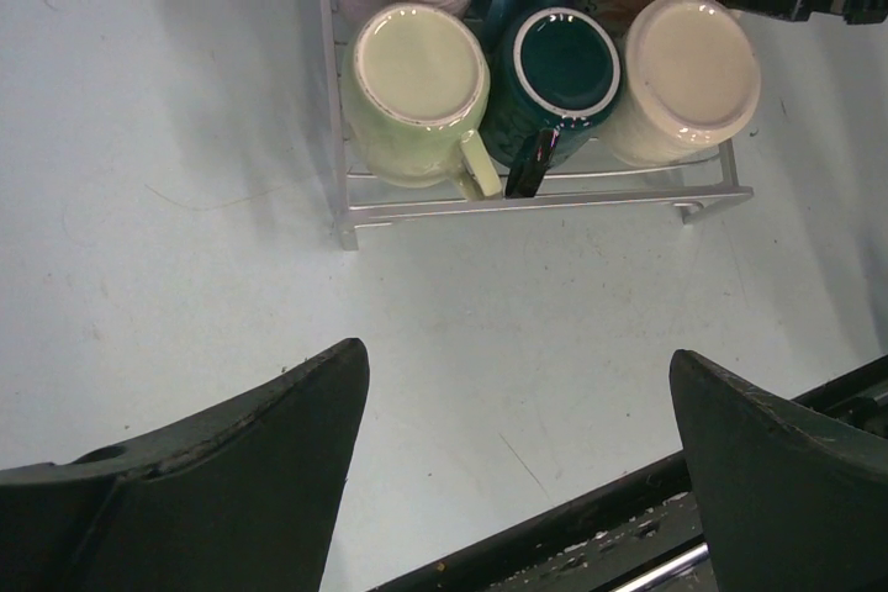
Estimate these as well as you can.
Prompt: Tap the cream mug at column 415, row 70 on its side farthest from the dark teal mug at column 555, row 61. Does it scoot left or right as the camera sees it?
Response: Right.

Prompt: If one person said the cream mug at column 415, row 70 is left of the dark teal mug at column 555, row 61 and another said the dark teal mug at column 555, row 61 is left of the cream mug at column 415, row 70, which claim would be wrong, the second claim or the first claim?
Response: The second claim.

